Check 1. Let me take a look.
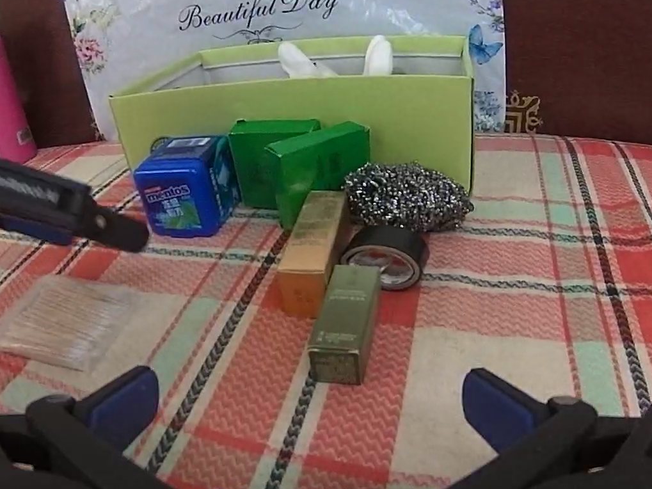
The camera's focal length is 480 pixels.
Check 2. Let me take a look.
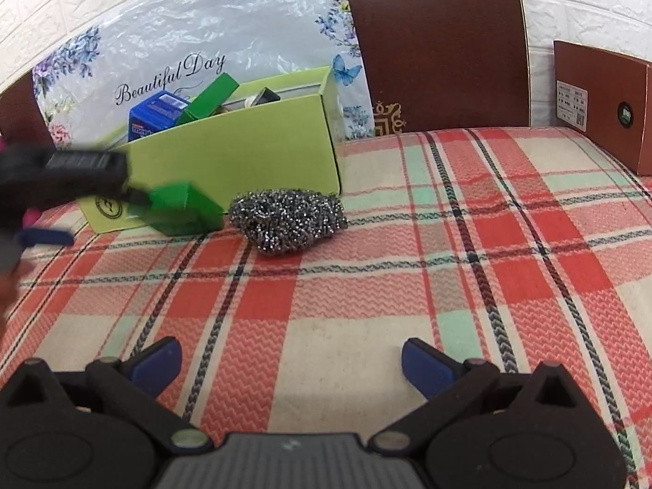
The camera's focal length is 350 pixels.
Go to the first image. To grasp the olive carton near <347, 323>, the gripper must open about 1.0 inches.
